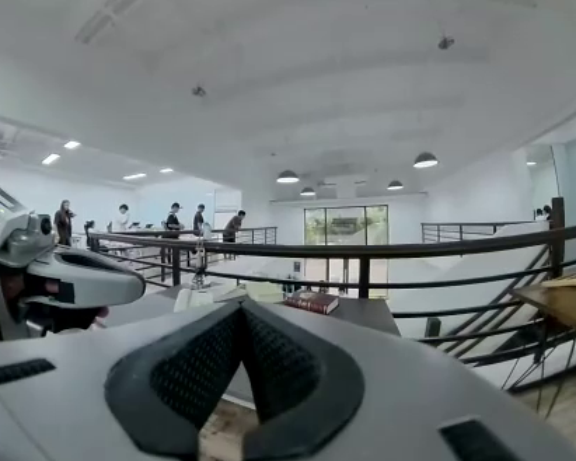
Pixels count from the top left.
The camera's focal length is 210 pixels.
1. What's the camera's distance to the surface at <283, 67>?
The estimated depth of the surface at <283, 67> from the camera is 112.0 in.
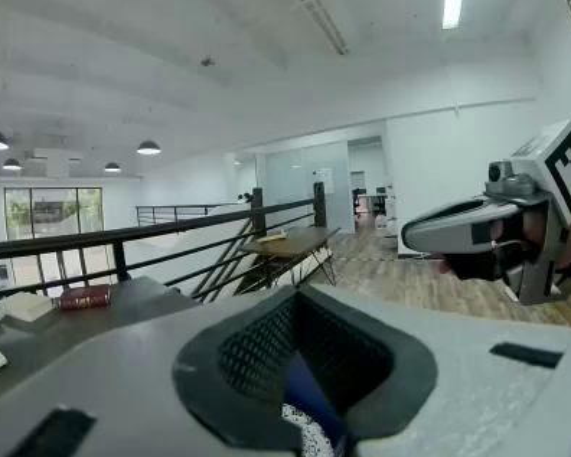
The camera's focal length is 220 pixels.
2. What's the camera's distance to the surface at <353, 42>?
The estimated depth of the surface at <353, 42> from the camera is 101.5 in.
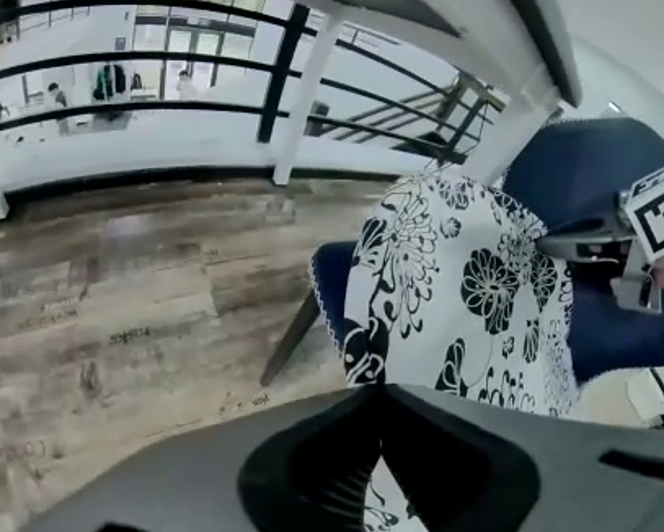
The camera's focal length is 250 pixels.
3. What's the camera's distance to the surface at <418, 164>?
The estimated depth of the surface at <418, 164> from the camera is 68.6 in.
